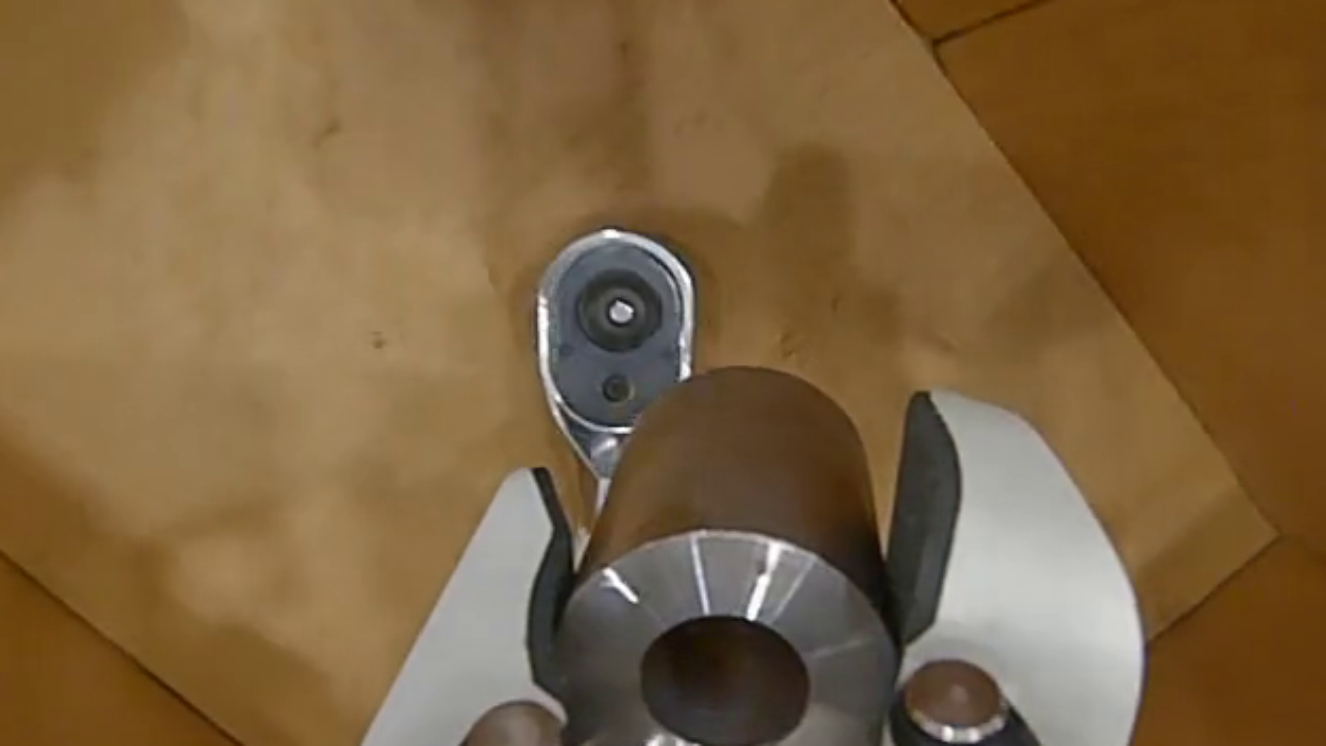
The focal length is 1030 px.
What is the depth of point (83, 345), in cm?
21.2
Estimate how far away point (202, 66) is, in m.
0.200
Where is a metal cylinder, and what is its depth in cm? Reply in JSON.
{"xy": [723, 632], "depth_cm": 10.6}
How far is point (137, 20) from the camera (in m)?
0.197
